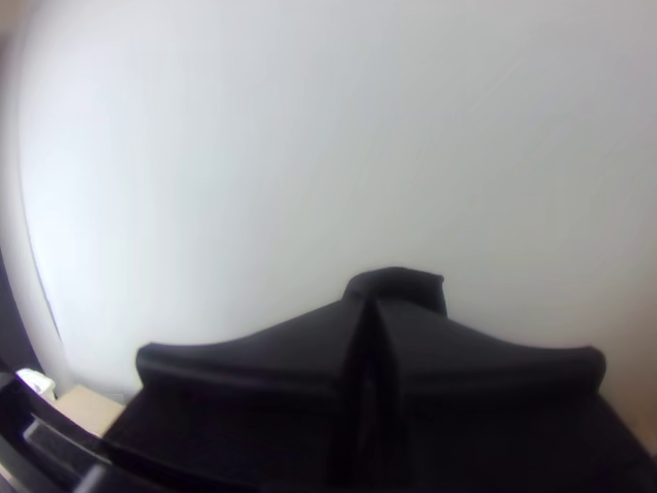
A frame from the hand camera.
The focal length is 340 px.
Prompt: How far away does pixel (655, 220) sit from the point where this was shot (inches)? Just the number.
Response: 12.8

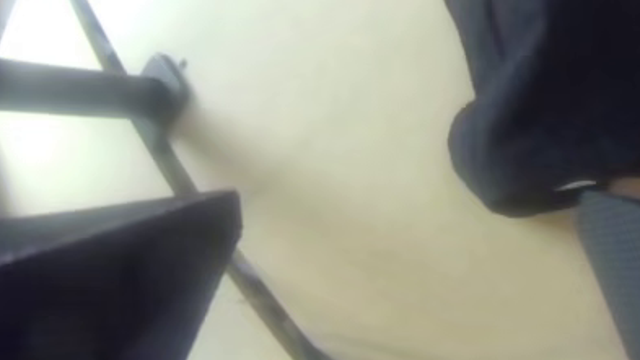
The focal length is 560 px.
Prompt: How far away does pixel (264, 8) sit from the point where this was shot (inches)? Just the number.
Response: 12.1

